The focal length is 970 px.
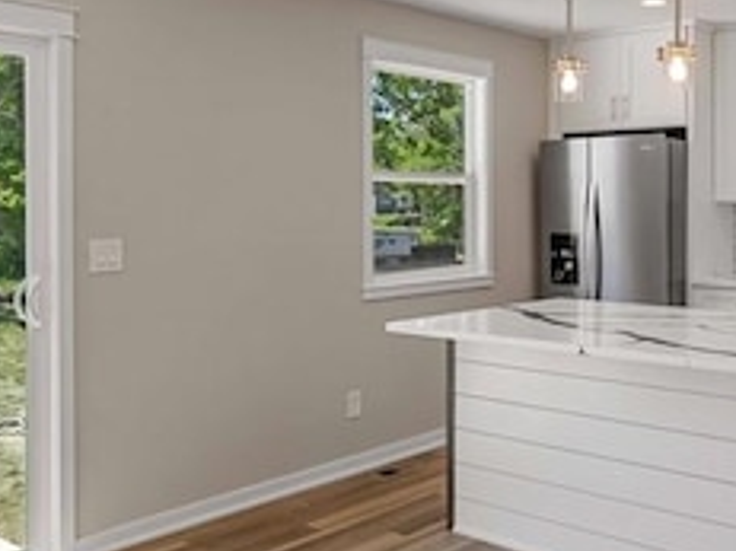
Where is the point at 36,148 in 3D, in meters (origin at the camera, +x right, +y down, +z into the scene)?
(-1.16, -0.48, 3.78)

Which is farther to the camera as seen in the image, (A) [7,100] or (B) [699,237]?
(B) [699,237]

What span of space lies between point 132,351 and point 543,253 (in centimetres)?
251

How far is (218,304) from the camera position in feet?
14.1

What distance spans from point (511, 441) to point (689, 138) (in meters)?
2.34

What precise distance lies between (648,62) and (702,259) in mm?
1178

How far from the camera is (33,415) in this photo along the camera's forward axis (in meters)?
3.89

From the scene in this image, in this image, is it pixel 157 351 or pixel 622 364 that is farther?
pixel 157 351

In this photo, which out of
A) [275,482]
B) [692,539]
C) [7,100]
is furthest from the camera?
[275,482]

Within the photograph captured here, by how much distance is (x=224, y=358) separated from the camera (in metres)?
4.32

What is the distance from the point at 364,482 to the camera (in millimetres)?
4659

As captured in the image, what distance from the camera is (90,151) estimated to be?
3.86 metres

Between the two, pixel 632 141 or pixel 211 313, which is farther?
pixel 632 141

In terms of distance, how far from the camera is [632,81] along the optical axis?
5356 millimetres

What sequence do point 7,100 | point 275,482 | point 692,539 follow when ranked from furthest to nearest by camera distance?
1. point 275,482
2. point 7,100
3. point 692,539

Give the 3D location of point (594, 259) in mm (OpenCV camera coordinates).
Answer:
(1265, -88, 5235)

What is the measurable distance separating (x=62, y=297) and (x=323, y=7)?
1.77 meters

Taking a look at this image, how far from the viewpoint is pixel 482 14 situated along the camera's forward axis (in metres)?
5.03

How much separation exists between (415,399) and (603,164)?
1629mm

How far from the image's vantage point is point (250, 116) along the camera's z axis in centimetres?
436

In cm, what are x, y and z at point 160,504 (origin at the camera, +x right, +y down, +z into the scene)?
(-77, 89, 416)

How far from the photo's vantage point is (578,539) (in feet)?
11.5

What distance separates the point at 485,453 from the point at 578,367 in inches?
23.1
